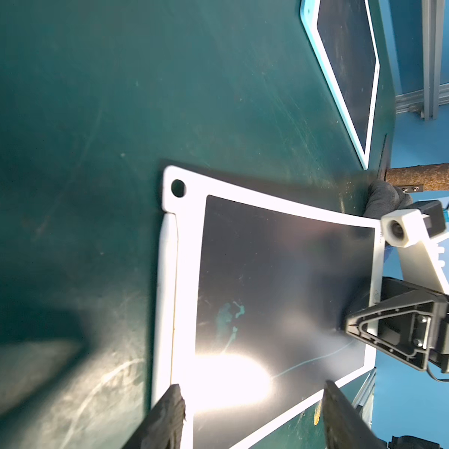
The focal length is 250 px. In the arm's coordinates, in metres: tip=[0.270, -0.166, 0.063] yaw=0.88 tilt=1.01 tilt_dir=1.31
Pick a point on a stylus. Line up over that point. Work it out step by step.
Stylus: at (167, 271)
Going straight down, the gripper lands at: (173, 349)
Gap right in the picture ~ -0.001 m
Gap up in the picture ~ 0.036 m
Picture right, in the arm's axes = (cos(yaw), sin(yaw)) = (cos(0.88), sin(0.88)) = (0.637, 0.771)
Picture up, in the arm's axes = (-sin(yaw), cos(yaw)) = (-0.771, 0.637)
Move = gap right * picture right + gap up * picture up = -0.001 * (0.637, 0.771) + 0.036 * (-0.771, 0.637) = (-0.028, 0.022) m
Target = tip + move = (0.270, -0.166) + (-0.028, 0.022) = (0.242, -0.144) m
Distance to move = sqrt((-0.028)**2 + 0.022**2) = 0.036 m
Lined up to begin with (within 0.02 m)? 0.036 >= 0.02, so no
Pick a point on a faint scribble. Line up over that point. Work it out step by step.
Faint scribble: at (306, 361)
Going straight down, the gripper lands at: (173, 349)
Gap right in the picture ~ 0.126 m
Gap up in the picture ~ -0.060 m
Picture right, in the arm's axes = (cos(yaw), sin(yaw)) = (cos(0.88), sin(0.88)) = (0.637, 0.771)
Picture up, in the arm's axes = (-sin(yaw), cos(yaw)) = (-0.771, 0.637)
Move = gap right * picture right + gap up * picture up = 0.126 * (0.637, 0.771) + (-0.060) * (-0.771, 0.637) = (0.127, 0.059) m
Target = tip + move = (0.270, -0.166) + (0.127, 0.059) = (0.397, -0.107) m
Distance to move = sqrt(0.127**2 + 0.059**2) = 0.140 m
Lined up to begin with (within 0.02 m)? 0.140 >= 0.02, so no
